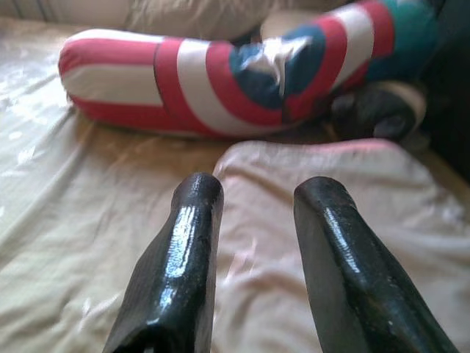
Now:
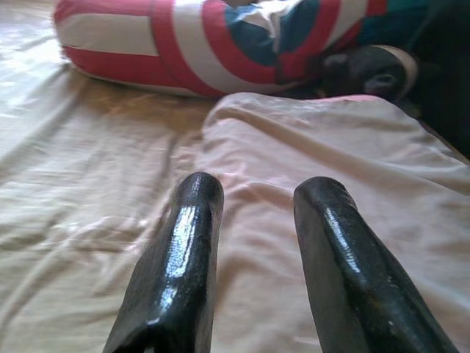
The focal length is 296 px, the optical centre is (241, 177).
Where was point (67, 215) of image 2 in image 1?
[80, 290]
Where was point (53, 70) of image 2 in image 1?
[59, 115]
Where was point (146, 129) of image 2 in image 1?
[154, 180]
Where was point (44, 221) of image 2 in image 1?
[57, 300]
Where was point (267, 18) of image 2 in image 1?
[273, 62]
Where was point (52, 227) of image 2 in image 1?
[65, 306]
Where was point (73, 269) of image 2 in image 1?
out of view
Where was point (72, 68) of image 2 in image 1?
[78, 111]
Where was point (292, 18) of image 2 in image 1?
[297, 63]
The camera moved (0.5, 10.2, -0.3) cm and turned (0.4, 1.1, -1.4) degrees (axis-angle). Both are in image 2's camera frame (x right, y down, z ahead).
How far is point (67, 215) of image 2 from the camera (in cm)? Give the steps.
In image 1: (80, 290)
Lens distortion: small
With the camera's turn undone = (80, 290) rotated by (-0.4, -1.1, 1.4) degrees = (69, 290)
Disparity in y = 290 - 215 = 75 px
Pixels from centre = 290 - 177 = 113 px
Depth = (focal length × move down - pixels from centre × move ahead) / disparity = (296 × 10.2 - 113 × (-0.3)) / 75 = (3019.2 - (-33.9)) / 75 = 3053.1 / 75 = 40.7 cm
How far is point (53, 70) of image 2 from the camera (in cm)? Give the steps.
In image 1: (59, 115)
Lens distortion: small
With the camera's turn undone = (59, 115) rotated by (-0.4, -1.1, 1.4) degrees = (53, 112)
Disparity in y = 112 - 70 = 42 px
Pixels from centre = 112 - 177 = -65 px
Depth = (focal length × move down - pixels from centre × move ahead) / disparity = (296 × 10.2 - (-65) × (-0.3)) / 42 = (3019.2 - 19.5) / 42 = 2999.7 / 42 = 71.4 cm
